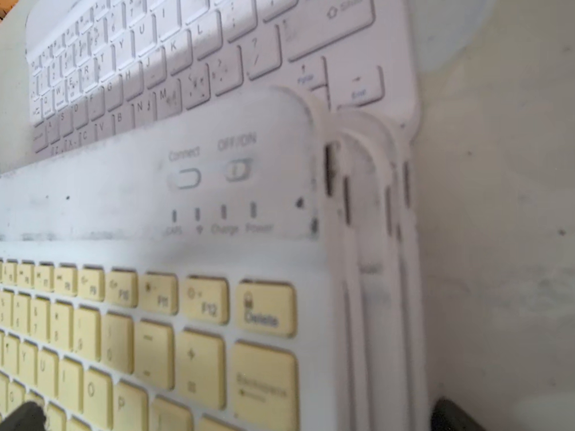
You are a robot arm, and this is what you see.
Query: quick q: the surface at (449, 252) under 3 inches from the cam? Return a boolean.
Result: False
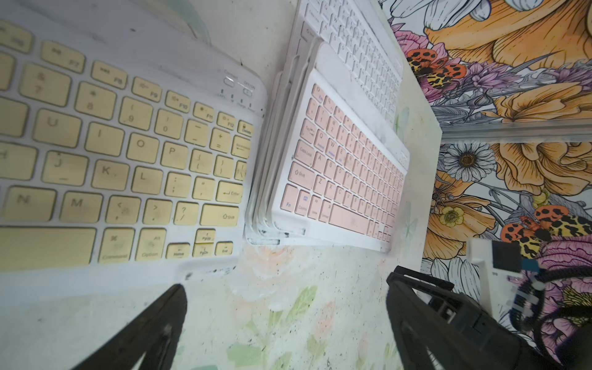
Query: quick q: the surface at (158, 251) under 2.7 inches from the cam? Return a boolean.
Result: False
